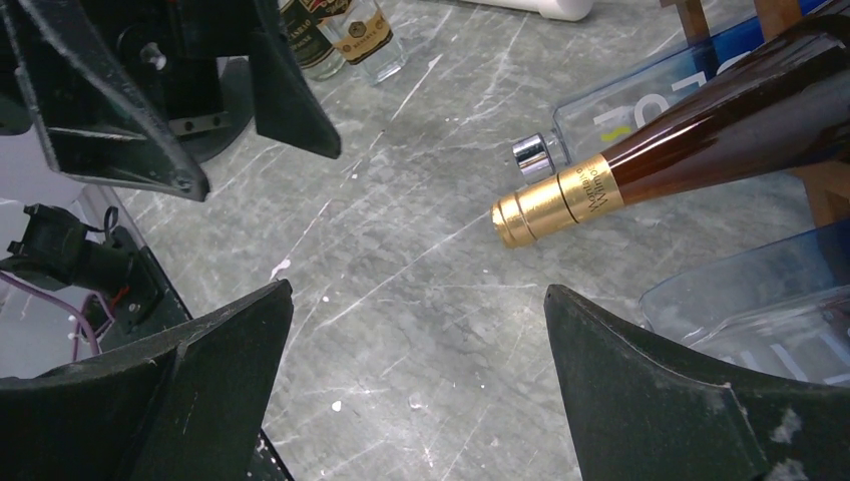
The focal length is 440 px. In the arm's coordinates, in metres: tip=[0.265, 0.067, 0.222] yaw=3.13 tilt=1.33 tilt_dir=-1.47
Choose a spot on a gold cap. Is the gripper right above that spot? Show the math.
Gold cap: at (576, 195)
Where the gripper would land: (550, 374)
Offset right in the picture ≈ 0.051 m
Offset up in the picture ≈ 0.062 m
Picture right, in the arm's axes = (cos(yaw), sin(yaw)) = (cos(3.13), sin(3.13)) = (-1.000, 0.012)
Picture up, in the arm's axes = (-sin(yaw), cos(yaw)) = (-0.012, -1.000)
Move = offset right × picture right + offset up × picture up = 0.051 × (-1.000, 0.012) + 0.062 × (-0.012, -1.000) = (-0.052, -0.061) m
New position = tip + move = (0.265, 0.067) + (-0.052, -0.061) = (0.213, 0.006) m
Distance to move = √((-0.052)² + (-0.061)²) = 0.080 m
Lined up (within 0.02 m)? 0.080 ≥ 0.02, so no
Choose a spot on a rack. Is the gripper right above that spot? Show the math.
Rack: at (824, 177)
Where the gripper would land: (550, 374)
Offset right in the picture ≈ 0.160 m
Offset up in the picture ≈ 0.069 m
Picture right, in the arm's axes = (cos(yaw), sin(yaw)) = (cos(3.13), sin(3.13)) = (-1.000, 0.012)
Picture up, in the arm's axes = (-sin(yaw), cos(yaw)) = (-0.012, -1.000)
Move = offset right × picture right + offset up × picture up = 0.160 × (-1.000, 0.012) + 0.069 × (-0.012, -1.000) = (-0.161, -0.067) m
New position = tip + move = (0.265, 0.067) + (-0.161, -0.067) = (0.104, 0.000) m
Distance to move = √((-0.161)² + (-0.067)²) = 0.174 m
Lined up (within 0.02 m)? 0.174 ≥ 0.02, so no
